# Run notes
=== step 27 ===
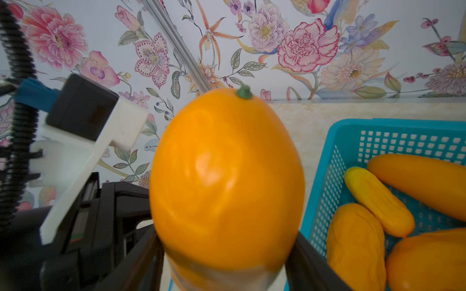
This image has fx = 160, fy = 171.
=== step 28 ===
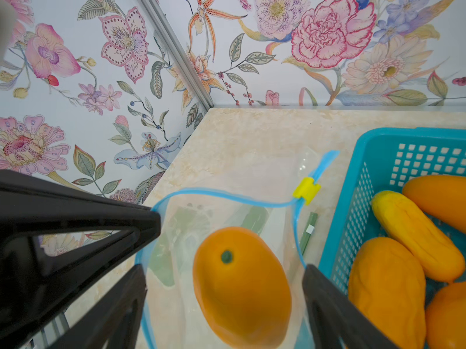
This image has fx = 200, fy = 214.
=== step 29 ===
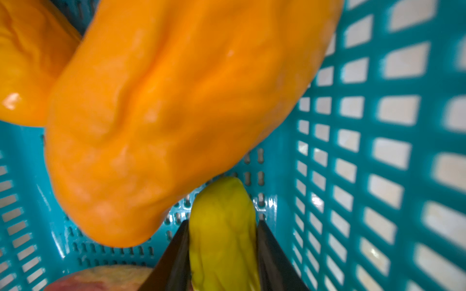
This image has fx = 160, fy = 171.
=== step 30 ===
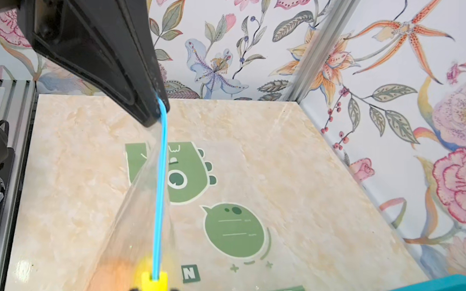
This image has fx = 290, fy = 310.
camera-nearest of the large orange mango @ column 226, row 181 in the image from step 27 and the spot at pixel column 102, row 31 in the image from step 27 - the large orange mango @ column 226, row 181 in the image from step 27
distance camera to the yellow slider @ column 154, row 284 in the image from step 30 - 9 cm
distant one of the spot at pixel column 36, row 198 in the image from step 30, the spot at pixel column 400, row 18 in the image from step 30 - the spot at pixel column 400, row 18 in the image from step 30
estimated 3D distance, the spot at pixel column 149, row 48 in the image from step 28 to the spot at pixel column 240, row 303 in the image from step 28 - 67 cm
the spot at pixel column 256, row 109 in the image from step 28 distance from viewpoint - 61 cm
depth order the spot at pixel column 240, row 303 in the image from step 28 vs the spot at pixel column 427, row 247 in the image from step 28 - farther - the spot at pixel column 427, row 247 in the image from step 28
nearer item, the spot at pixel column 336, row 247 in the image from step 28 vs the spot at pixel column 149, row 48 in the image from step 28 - the spot at pixel column 336, row 247 in the image from step 28
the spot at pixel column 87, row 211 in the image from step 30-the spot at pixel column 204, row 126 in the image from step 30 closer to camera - the spot at pixel column 87, row 211 in the image from step 30
